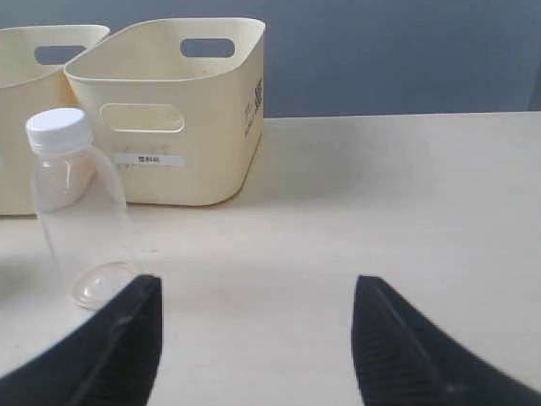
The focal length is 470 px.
1. Depth estimate for the spot at pixel (250, 372), please. Answer in centimetres.
Approx. 32.2 cm
2. What's the 3D distance the spot at pixel (173, 319) to the bottle seen at (77, 207) (centimetres)?
Approx. 11.1 cm
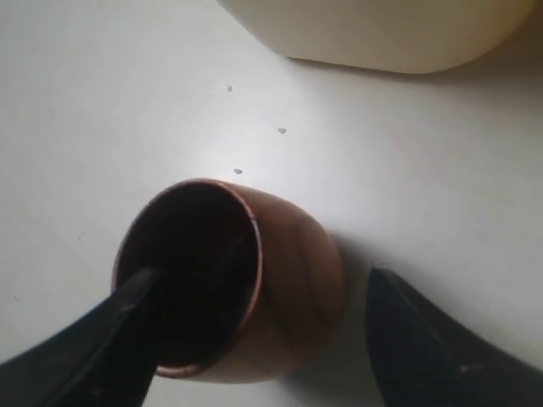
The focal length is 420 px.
3. Depth estimate for the dark-brown wooden cup seen at (293, 270), please. Answer in centimetres.
Approx. 13.9 cm
4. What's the 3D distance the dark-brown wooden cup seen at (293, 270) to the spot at pixel (362, 252) (centimetres)?
Approx. 6.6 cm
